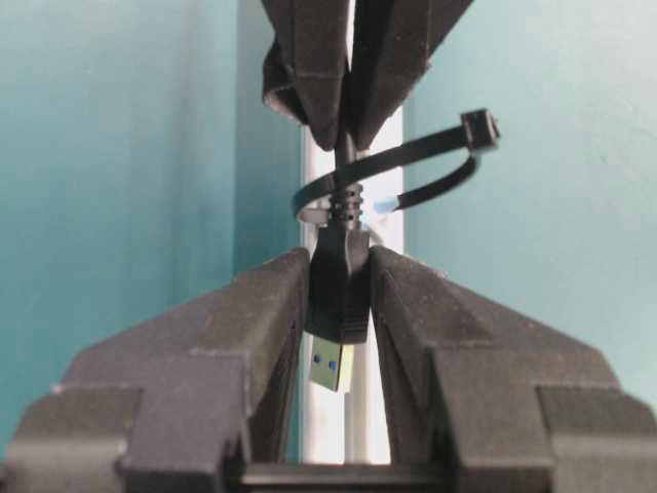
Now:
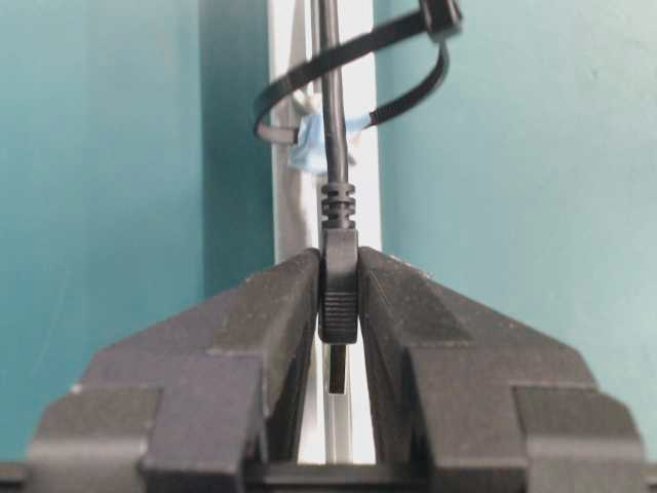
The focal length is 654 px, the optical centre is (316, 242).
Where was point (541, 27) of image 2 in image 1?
[555, 113]
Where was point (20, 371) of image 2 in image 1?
hidden
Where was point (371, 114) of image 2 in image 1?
[398, 197]
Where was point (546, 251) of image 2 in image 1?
[557, 320]
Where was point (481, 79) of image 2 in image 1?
[499, 160]
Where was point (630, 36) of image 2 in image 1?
[636, 124]
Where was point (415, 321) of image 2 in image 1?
on the gripper
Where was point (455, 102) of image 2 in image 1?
[475, 180]
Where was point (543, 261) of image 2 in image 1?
hidden
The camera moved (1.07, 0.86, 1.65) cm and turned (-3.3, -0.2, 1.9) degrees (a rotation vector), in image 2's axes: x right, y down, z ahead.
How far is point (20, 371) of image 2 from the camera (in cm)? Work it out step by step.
Same point in image 1: hidden, so can't triangulate
Depth by eye ≈ 19.5 cm
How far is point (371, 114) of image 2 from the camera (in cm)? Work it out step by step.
Same point in image 1: (398, 197)
Lens distortion: small
Corrected for the turn = (398, 197) rotated by (3.3, 0.2, -1.9) degrees = (399, 156)
Shift in y = 156 - 114 = 42 px
Pixels from centre = 156 - 242 = -86 px
Depth = (focal length × move down - pixels from centre × move ahead) / shift = (654 × 0.86 - (-86) × 1.65) / 42 = (562.44 - (-141.9)) / 42 = 704.34 / 42 = 16.8 cm
